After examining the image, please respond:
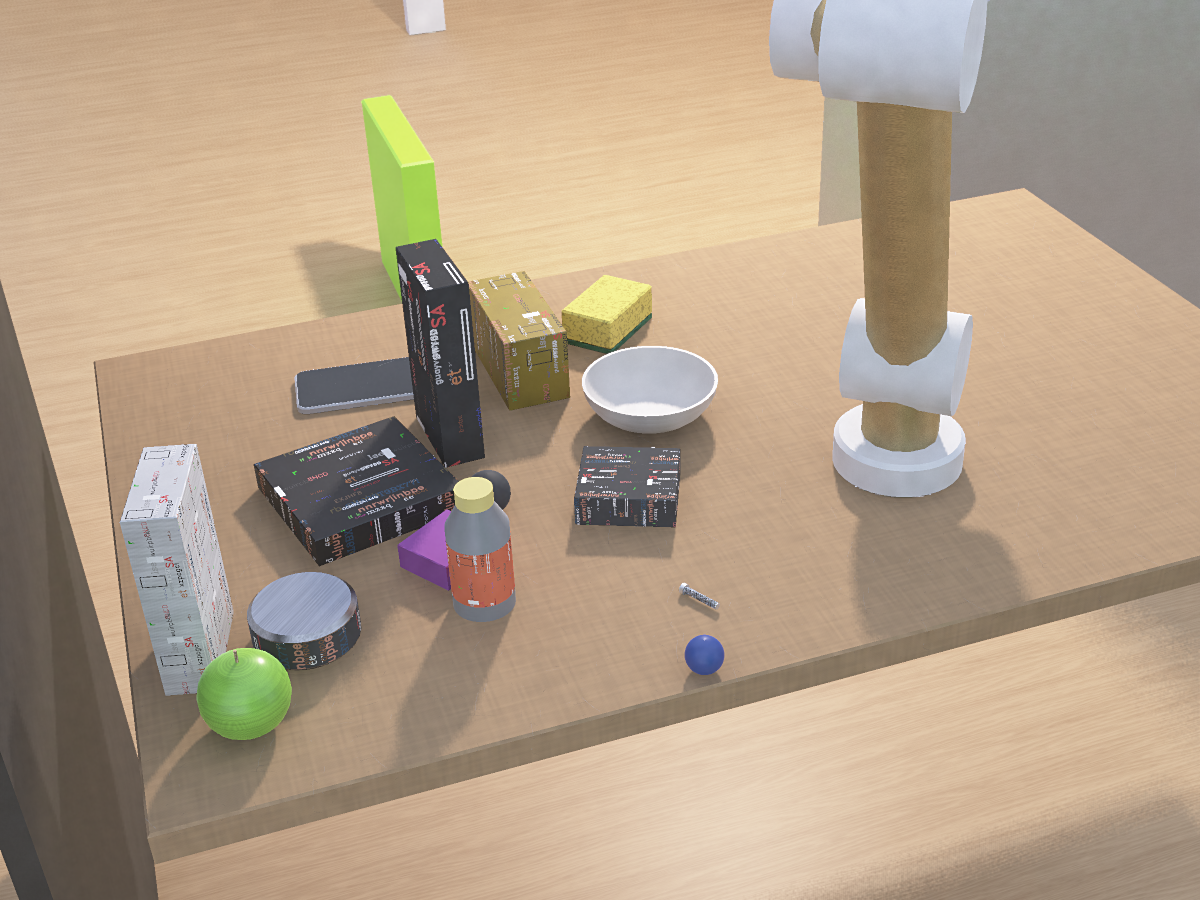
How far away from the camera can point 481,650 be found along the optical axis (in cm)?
115.9

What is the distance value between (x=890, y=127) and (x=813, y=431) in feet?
1.35

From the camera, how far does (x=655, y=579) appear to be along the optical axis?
1.23m

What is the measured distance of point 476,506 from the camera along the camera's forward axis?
113.8 cm

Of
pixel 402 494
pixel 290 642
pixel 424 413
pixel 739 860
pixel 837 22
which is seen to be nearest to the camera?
pixel 837 22

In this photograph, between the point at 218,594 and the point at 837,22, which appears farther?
the point at 218,594

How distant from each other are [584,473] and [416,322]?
204 millimetres

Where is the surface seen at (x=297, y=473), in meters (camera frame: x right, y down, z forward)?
(-0.267, 0.021, 1.323)

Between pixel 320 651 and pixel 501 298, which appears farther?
pixel 501 298

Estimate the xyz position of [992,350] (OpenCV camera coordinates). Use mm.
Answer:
(397, -101, 1512)

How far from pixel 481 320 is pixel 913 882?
81.7 centimetres

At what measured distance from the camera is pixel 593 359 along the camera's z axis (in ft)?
5.00

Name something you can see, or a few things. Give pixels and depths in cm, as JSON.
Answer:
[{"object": "box", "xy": [441, 351], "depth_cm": 130.5}, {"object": "bottle", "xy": [479, 553], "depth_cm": 115.0}]

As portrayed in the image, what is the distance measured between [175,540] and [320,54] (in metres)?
3.38

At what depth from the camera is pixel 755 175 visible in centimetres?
338.5

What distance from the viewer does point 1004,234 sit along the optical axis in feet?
5.68

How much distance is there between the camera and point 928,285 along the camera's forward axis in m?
1.17

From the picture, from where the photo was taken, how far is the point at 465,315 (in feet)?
4.25
